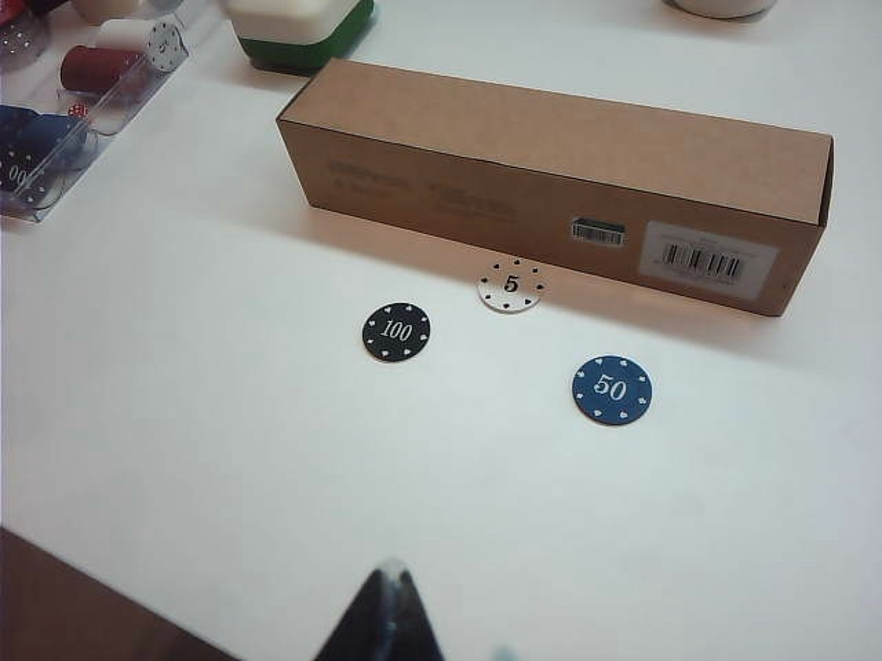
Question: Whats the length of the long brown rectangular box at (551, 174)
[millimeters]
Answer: I make the long brown rectangular box at (551, 174) about 288 mm.

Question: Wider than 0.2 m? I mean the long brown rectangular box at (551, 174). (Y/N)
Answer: N.

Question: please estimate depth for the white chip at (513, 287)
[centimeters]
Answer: I'd estimate 35.6 cm.

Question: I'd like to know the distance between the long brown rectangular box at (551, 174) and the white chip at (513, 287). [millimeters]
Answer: Around 70 mm, point to point.

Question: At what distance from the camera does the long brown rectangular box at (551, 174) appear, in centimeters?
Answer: It's roughly 31.3 cm from the lens.

